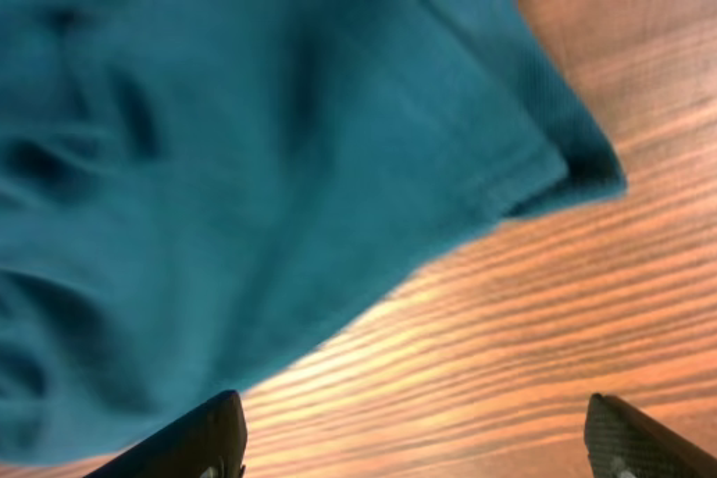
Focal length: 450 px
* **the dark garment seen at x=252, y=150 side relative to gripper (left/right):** left
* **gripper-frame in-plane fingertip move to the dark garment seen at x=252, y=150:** left 5.7 cm, up 3.9 cm
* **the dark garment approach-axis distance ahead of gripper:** 7.5 cm
